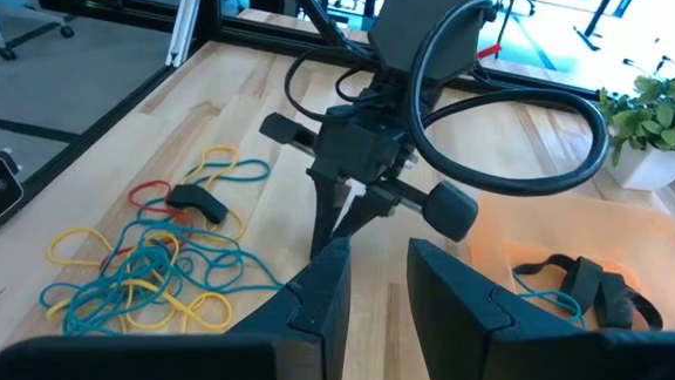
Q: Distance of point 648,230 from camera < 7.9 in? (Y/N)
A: N
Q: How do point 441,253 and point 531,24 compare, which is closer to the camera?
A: point 441,253
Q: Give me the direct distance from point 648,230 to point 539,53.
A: around 138.4 in
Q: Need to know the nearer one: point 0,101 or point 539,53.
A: point 0,101
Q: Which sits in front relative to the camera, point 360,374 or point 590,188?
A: point 360,374
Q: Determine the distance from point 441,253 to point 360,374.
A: around 8.1 in
